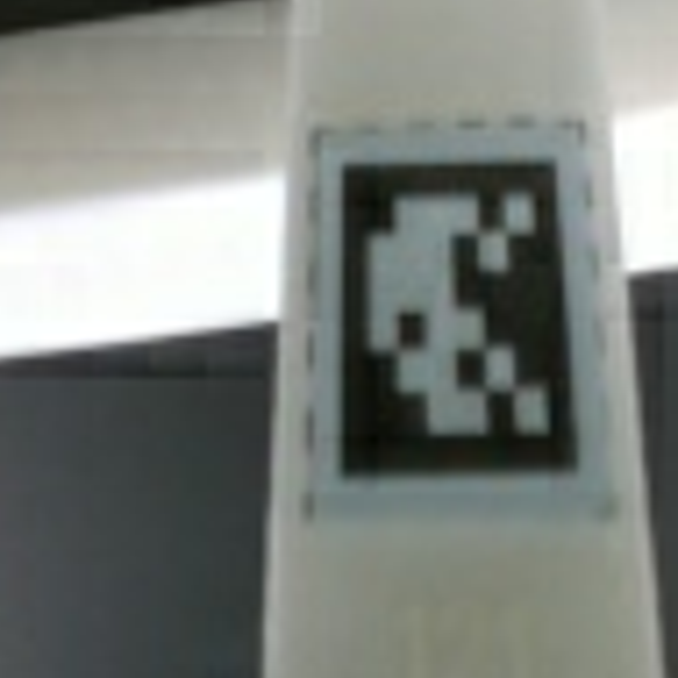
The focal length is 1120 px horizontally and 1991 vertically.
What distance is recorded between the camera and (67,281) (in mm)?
211

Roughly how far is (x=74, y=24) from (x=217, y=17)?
0.094ft

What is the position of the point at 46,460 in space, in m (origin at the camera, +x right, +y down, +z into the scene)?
(-0.071, 0.017, 0.276)

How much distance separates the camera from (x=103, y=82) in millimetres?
216

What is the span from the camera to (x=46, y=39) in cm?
22.4

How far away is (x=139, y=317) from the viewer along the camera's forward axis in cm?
21.4

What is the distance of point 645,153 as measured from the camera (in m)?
0.194

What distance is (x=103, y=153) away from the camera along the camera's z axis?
8.18 inches

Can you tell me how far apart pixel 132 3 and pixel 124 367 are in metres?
0.058

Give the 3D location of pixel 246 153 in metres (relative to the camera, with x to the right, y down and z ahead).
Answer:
(-0.016, -0.018, 0.202)

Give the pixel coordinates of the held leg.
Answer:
[467, 553]

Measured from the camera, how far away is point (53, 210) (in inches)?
8.05

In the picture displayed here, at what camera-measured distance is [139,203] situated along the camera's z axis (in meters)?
0.203
